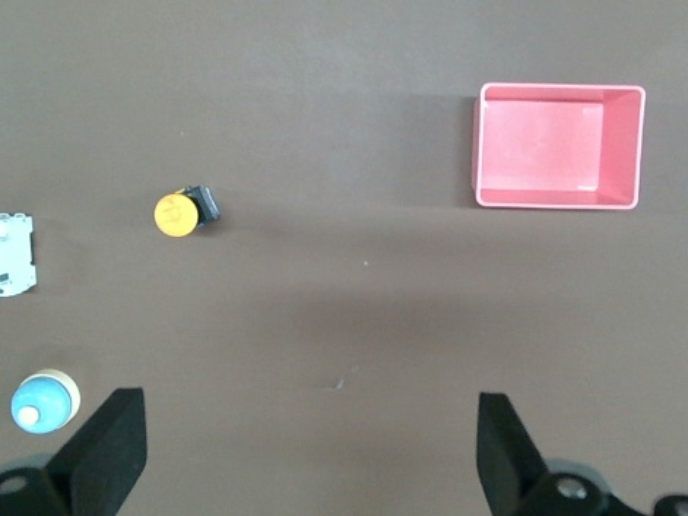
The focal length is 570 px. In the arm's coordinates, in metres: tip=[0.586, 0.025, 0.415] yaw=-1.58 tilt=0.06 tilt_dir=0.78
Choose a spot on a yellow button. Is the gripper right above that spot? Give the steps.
Yellow button: pixel (177, 212)
Where the gripper would land: (356, 227)
Error right in the picture ≈ -0.156 m
Error up in the picture ≈ 0.026 m
Picture right, in the arm's axes = (cos(yaw), sin(yaw)) = (cos(-1.58), sin(-1.58)) = (-0.009, -1.000)
Picture up, in the arm's axes = (-sin(yaw), cos(yaw)) = (1.000, -0.009)
Move = error right * picture right + error up * picture up = -0.156 * (-0.009, -1.000) + 0.026 * (1.000, -0.009) = (0.027, 0.156) m
New position = tip + move = (0.586, 0.025) + (0.027, 0.156) = (0.613, 0.181) m
Length of the move = sqrt(0.027^2 + 0.156^2) = 0.158 m
Lined up (within 0.02 m)? 0.158 >= 0.02, so no
